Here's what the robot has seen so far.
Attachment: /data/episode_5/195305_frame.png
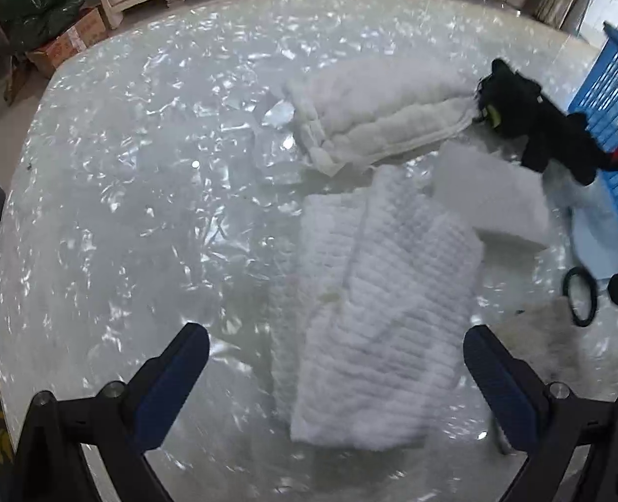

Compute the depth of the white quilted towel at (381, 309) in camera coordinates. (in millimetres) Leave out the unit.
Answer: 120
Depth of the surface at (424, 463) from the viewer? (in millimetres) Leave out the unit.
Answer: 138
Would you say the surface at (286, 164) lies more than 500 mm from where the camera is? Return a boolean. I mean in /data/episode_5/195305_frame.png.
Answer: False
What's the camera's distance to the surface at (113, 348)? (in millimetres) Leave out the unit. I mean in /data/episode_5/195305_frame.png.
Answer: 156
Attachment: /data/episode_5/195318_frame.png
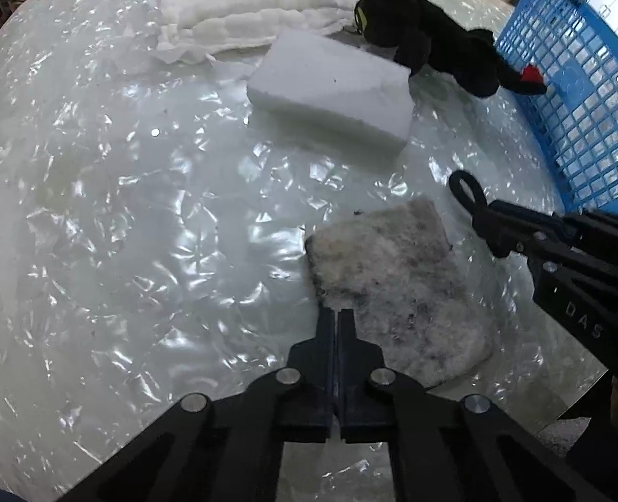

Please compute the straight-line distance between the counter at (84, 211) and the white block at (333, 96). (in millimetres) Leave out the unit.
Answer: 147
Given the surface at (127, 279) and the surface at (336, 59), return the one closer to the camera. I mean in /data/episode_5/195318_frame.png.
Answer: surface at (127, 279)
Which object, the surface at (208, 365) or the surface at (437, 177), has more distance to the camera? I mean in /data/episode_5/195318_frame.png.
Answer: surface at (437, 177)
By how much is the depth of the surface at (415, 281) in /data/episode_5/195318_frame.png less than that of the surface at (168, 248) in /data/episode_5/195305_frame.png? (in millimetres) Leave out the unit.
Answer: 41
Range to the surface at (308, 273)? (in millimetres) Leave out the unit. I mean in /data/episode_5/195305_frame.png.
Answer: 135
